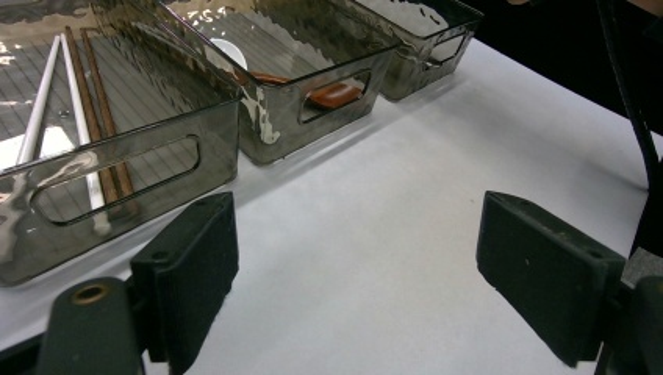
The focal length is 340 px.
Which one is more in the foreground, the spot at pixel (161,333) or the spot at pixel (573,127)?
Answer:
The spot at pixel (161,333).
How far does the spot at pixel (321,157) lie from the point of view of this shot?
Answer:
29.8 centimeters.
What's the spatial distance between the spot at pixel (582,275) and the spot at pixel (507,166)?
Answer:
31.4 centimeters.
Distance of the spot at pixel (257,58) from the lens?
Answer:
37.7 centimeters.
I need to know: is the spot at pixel (290,86) nearer the camera than the spot at pixel (582,275) is? True or false?
Answer:
False.
What's the distance to the spot at pixel (507,166) from the camera position?
Answer:
34.9 centimeters.
